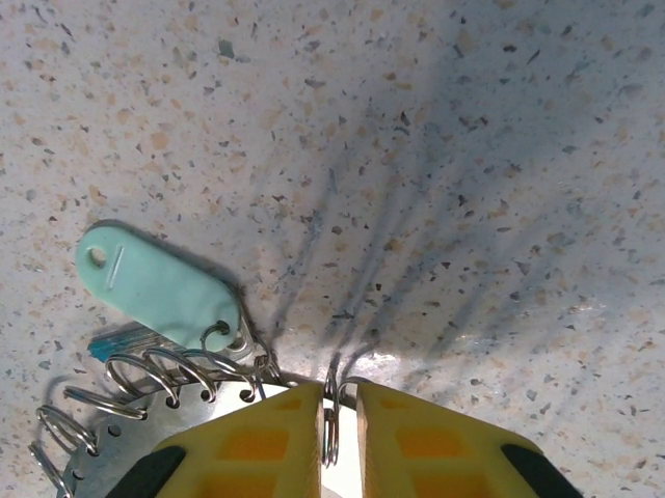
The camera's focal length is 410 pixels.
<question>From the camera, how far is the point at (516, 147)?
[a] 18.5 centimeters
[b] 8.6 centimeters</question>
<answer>[b] 8.6 centimeters</answer>
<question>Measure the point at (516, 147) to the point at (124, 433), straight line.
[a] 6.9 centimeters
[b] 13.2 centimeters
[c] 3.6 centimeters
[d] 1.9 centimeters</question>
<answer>[b] 13.2 centimeters</answer>
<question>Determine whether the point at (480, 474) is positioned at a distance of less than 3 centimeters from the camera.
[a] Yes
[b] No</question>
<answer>[b] No</answer>
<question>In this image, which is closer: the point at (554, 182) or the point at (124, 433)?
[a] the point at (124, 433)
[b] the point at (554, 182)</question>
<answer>[b] the point at (554, 182)</answer>
